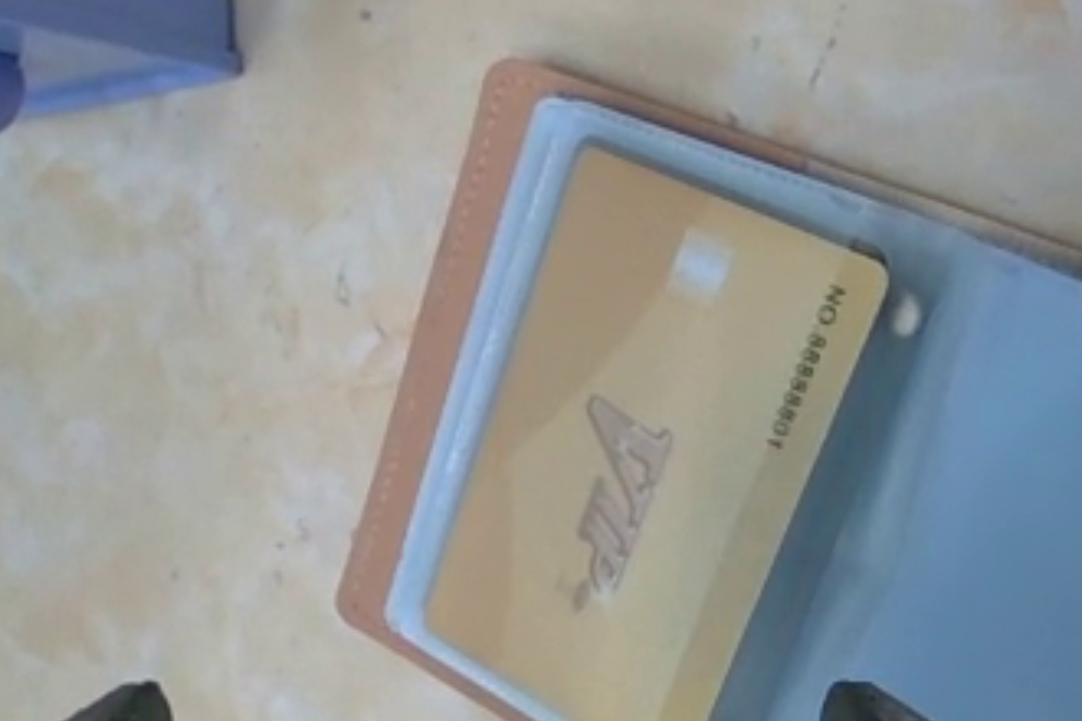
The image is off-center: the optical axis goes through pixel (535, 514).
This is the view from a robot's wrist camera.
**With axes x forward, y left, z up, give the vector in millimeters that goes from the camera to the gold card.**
[211, -23, 28]

